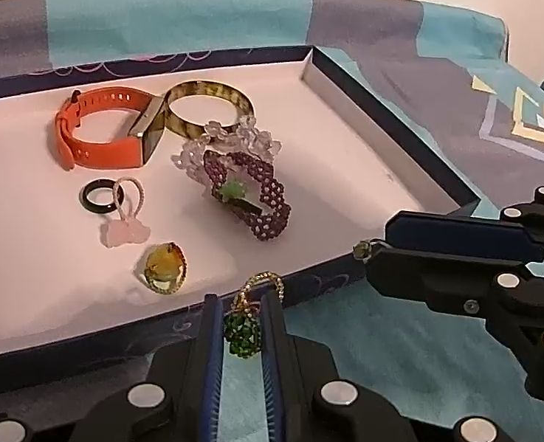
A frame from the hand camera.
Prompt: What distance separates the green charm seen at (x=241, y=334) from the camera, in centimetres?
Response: 12.0 centimetres

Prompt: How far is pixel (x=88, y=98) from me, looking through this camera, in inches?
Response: 10.7 inches

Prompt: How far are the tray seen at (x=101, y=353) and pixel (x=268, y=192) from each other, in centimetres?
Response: 13.0 centimetres

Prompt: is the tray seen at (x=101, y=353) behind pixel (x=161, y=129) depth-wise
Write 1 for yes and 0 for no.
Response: 0

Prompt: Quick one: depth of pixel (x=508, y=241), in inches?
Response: 5.1 inches

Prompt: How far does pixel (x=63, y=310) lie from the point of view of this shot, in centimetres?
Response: 18.3 centimetres

